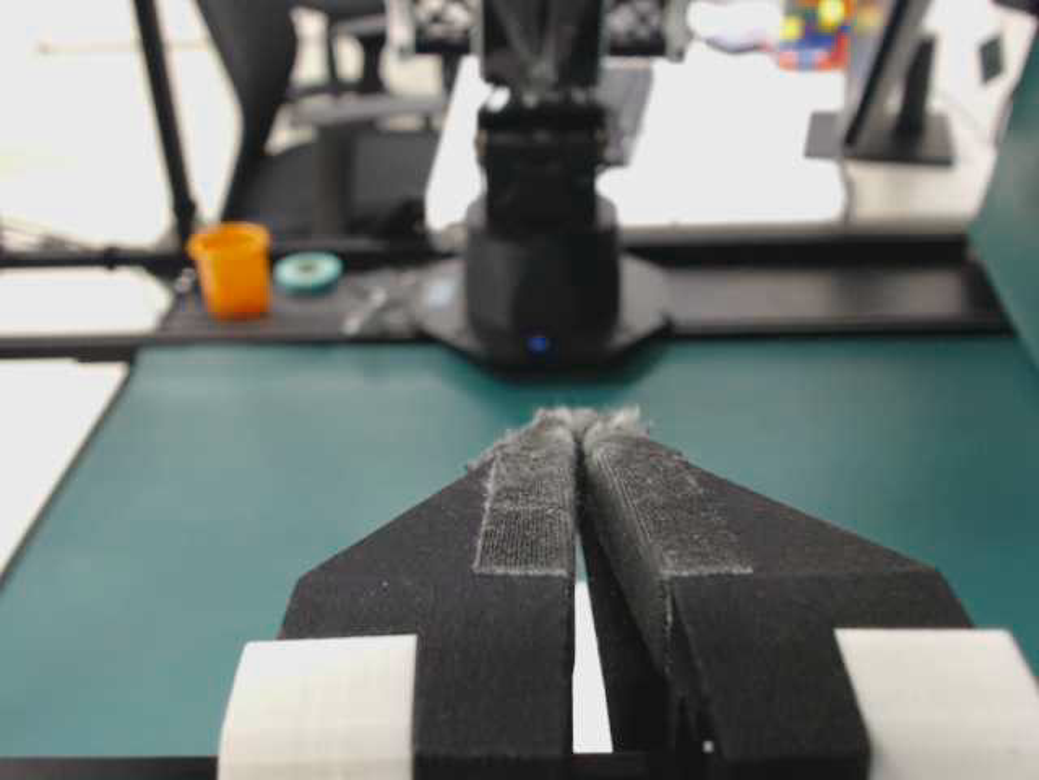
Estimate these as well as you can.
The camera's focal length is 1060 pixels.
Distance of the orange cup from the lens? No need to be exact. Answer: approx. 0.78 meters
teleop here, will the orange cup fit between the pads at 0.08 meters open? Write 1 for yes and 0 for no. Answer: 1
